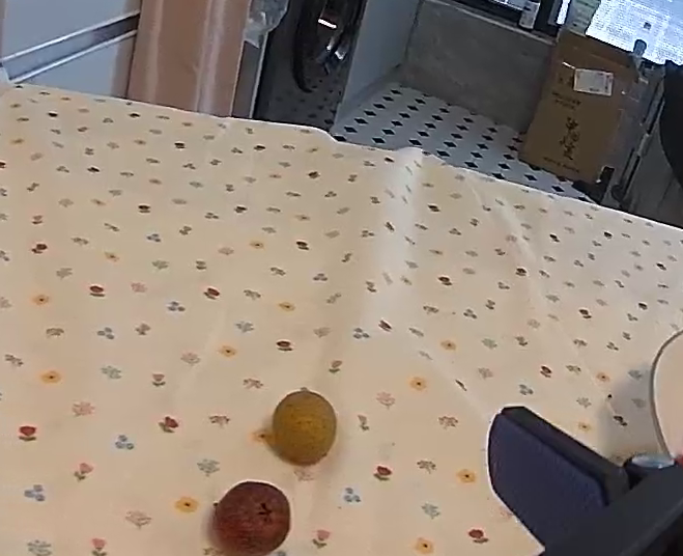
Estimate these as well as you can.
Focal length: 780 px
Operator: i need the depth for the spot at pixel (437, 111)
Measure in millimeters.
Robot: 2740
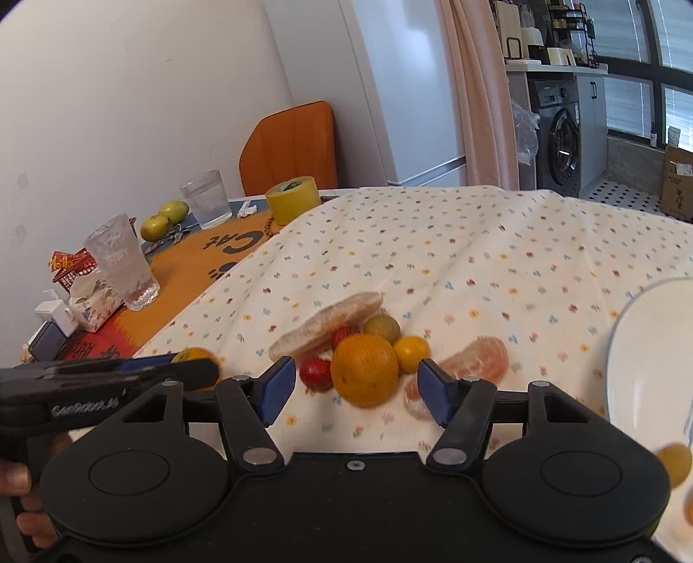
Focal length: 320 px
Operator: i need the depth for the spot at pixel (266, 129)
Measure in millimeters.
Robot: 1100
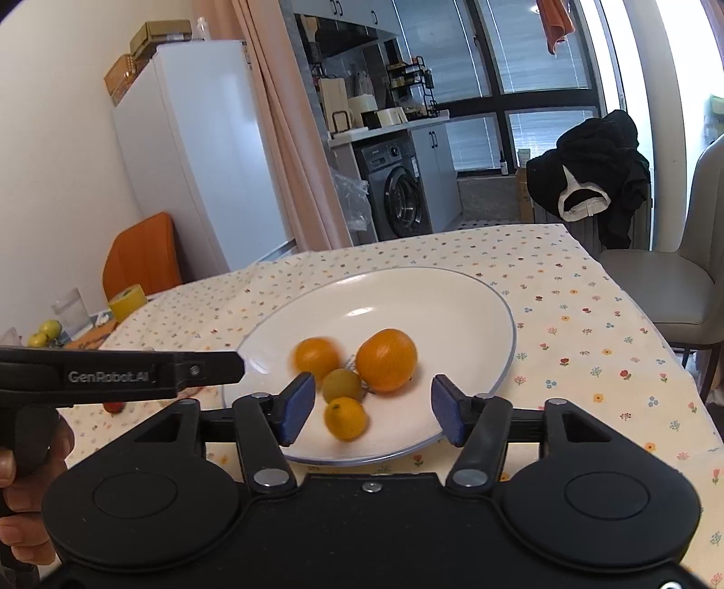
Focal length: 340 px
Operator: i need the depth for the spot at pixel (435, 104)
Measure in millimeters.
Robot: 2397
